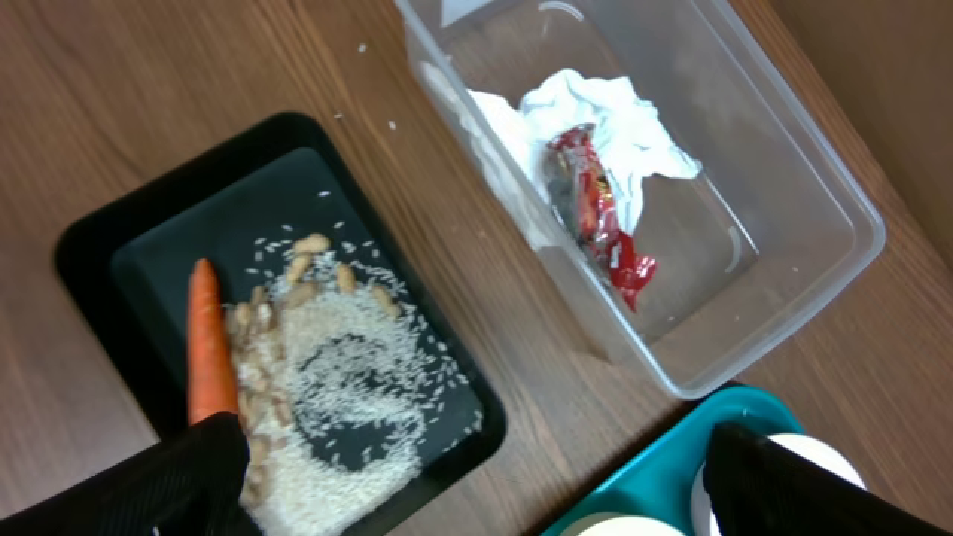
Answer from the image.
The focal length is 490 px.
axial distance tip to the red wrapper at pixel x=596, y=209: 25.6cm
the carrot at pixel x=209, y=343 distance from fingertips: 28.5cm
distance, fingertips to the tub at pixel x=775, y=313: 28.6cm
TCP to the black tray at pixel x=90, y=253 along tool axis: 22.3cm
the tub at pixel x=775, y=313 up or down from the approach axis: Down
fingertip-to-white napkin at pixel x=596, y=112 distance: 33.6cm
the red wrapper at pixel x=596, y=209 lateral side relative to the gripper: Right
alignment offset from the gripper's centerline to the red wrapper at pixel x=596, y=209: Right 8.3cm, then down 4.0cm
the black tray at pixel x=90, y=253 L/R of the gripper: Left
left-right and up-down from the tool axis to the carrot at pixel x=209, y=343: Left 17.8cm, then down 11.1cm
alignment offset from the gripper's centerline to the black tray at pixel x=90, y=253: Left 26.2cm, then down 6.0cm
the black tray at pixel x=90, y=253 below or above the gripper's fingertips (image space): Above
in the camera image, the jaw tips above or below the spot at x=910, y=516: Above
